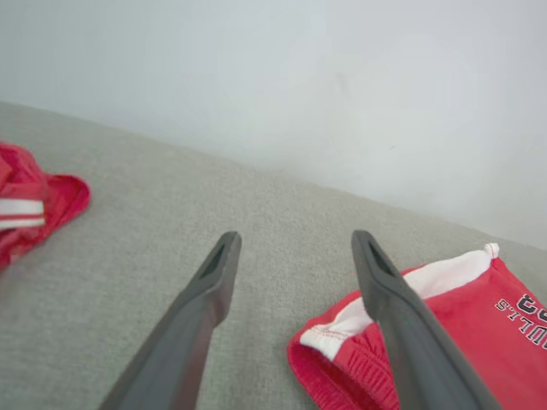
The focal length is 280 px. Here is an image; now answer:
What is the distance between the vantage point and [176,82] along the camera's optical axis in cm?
50.4

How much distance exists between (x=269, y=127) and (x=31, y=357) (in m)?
0.49

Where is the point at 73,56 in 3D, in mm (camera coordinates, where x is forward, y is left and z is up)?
(479, 345, 255)

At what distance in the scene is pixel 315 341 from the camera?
0.499ft

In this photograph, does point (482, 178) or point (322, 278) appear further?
point (482, 178)

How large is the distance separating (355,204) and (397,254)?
0.276 ft

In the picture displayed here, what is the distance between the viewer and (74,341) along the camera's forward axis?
146 mm

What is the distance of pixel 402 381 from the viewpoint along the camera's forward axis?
6.3 cm

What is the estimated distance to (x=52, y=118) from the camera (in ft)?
0.97

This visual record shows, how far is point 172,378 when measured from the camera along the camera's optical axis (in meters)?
0.06

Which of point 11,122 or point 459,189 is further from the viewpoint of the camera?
point 459,189

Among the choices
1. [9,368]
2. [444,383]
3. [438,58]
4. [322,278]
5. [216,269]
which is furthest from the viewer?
[438,58]

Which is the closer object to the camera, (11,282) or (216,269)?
(216,269)

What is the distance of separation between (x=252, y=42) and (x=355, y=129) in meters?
0.25

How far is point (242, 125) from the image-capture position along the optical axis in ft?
1.81

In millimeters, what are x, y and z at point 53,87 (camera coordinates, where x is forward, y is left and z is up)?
(515, 406, 217)

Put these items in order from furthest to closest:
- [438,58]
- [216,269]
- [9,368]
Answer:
[438,58] → [9,368] → [216,269]

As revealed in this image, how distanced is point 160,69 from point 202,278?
51.3 cm

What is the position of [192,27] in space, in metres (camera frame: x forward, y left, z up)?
(0.445, 0.130, 0.287)

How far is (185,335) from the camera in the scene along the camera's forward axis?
67 millimetres

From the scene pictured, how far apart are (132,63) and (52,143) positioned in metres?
0.30

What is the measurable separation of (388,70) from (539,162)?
43.3cm

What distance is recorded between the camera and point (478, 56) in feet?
1.48
